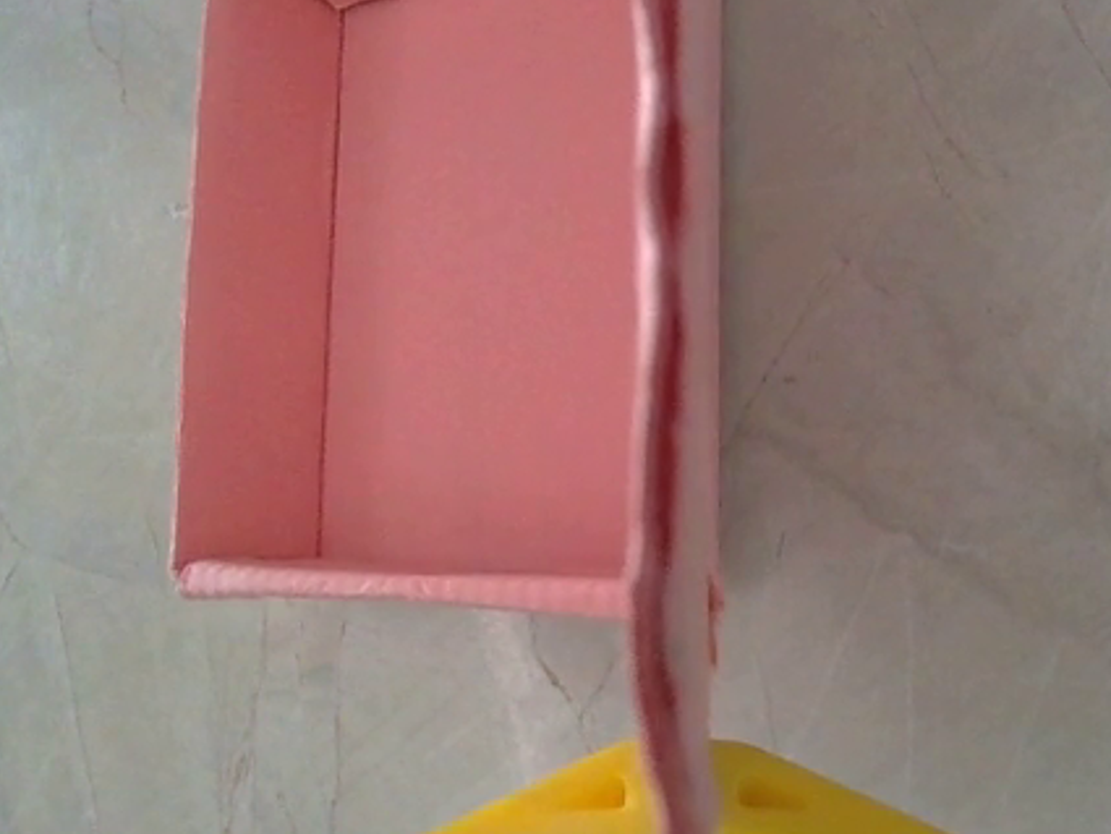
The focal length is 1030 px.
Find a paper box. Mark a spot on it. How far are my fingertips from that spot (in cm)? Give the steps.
Where the fingertips would meet: at (686, 803), depth ≈ 9.3 cm
Paper box: at (411, 315), depth ≈ 23.9 cm
Ahead = object depth - fingertip depth = 23.9 - 9.3 = 14.6 cm
Right of the fingertips ≈ -6.1 cm
Down from the fingertips ≈ -5.9 cm
Distance = sqrt(ahead^2 + right^2 + down^2) = sqrt(14.6^2 + (-6.1)^2 + (-5.9)^2) = 16.9 cm
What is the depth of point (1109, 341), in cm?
19.6
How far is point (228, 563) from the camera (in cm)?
20.4
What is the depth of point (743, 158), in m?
0.222
